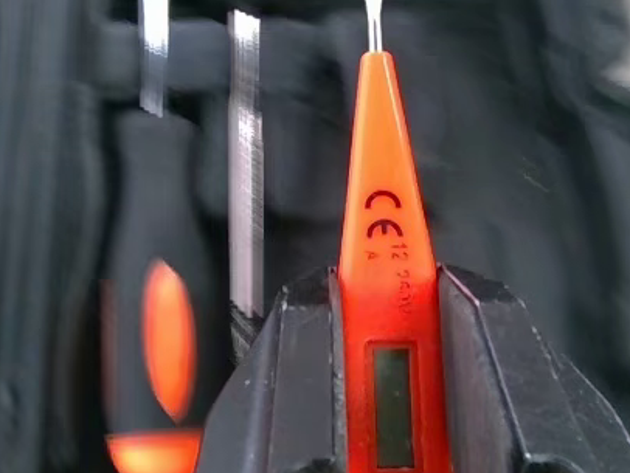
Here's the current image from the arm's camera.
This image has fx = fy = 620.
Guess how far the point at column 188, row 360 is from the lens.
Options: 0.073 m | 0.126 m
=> 0.126 m
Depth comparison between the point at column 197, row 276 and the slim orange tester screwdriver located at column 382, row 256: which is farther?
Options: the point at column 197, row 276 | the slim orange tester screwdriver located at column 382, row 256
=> the point at column 197, row 276
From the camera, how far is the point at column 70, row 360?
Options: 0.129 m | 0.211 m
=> 0.129 m
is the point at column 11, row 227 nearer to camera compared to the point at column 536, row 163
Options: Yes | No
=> Yes
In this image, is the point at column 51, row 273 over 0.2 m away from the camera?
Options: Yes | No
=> No
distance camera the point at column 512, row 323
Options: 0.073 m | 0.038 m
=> 0.073 m
